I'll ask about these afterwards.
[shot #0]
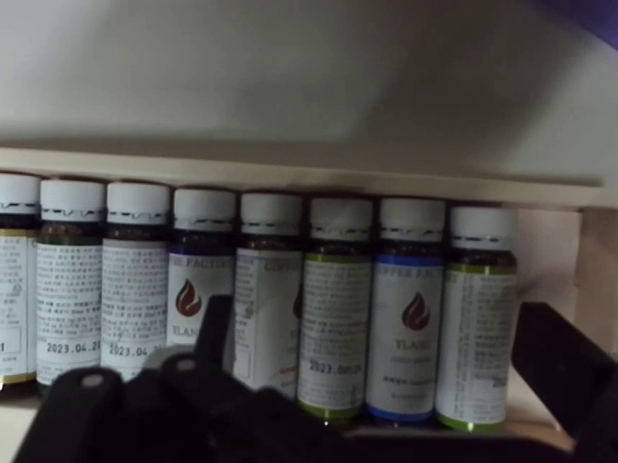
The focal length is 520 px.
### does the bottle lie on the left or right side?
right

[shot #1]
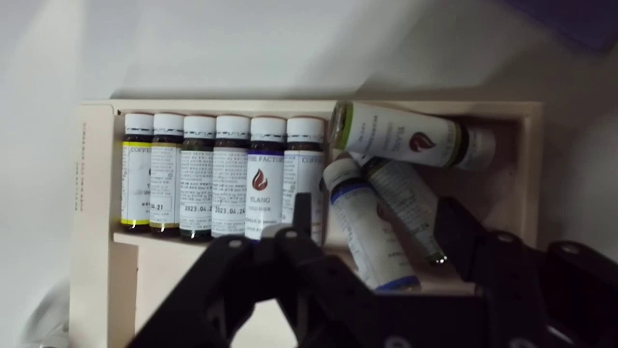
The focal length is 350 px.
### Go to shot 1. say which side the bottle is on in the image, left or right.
left

